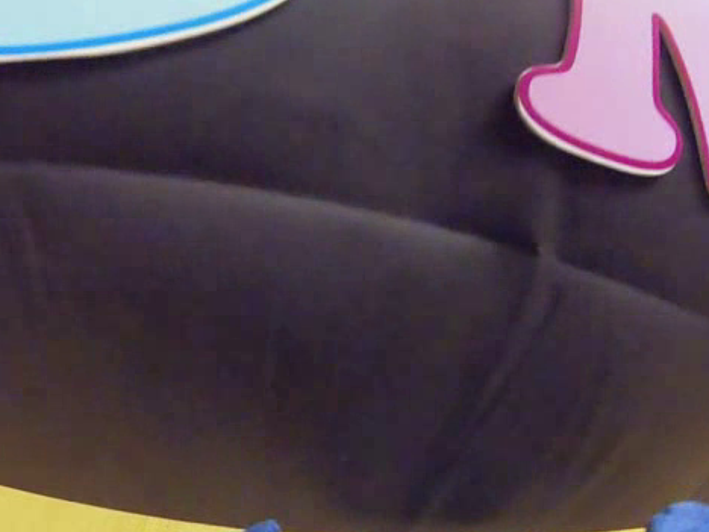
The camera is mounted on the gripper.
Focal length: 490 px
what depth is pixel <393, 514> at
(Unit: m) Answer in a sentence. The range from the camera to pixel <393, 514> is 0.298 meters.
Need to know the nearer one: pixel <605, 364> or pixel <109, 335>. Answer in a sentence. Checking pixel <605, 364> against pixel <109, 335>, the one with less depth is pixel <109, 335>.
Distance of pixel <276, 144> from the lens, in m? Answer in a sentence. By my estimate, pixel <276, 144> is 0.226 meters from the camera.
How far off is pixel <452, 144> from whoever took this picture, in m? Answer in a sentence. The estimated depth of pixel <452, 144> from the camera is 0.238 meters.
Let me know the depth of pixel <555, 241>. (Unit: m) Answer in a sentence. Relative to the camera, pixel <555, 241> sits at a depth of 0.259 meters.
